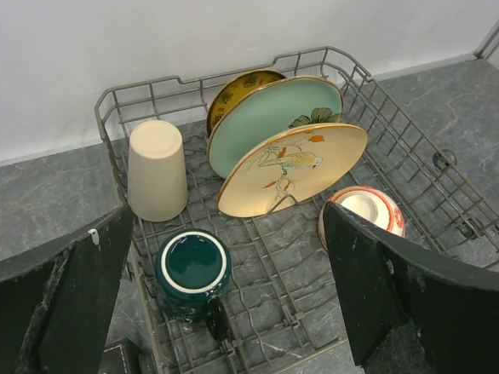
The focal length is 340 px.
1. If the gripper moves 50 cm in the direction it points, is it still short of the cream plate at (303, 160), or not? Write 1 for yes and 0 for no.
0
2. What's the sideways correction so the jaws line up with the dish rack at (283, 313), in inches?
That's 2.7 in to the right.
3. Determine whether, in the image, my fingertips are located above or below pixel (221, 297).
The fingertips appear above pixel (221, 297) in the image.
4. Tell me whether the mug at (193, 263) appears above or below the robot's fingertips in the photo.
In the photo, the mug at (193, 263) is below the robot's fingertips.
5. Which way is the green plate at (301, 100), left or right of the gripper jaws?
It's right for the green plate at (301, 100).
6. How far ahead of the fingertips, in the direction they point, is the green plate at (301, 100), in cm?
Close to 26.9 cm.
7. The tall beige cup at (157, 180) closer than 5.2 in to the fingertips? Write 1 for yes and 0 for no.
0
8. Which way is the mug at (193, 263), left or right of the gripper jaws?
That's left.
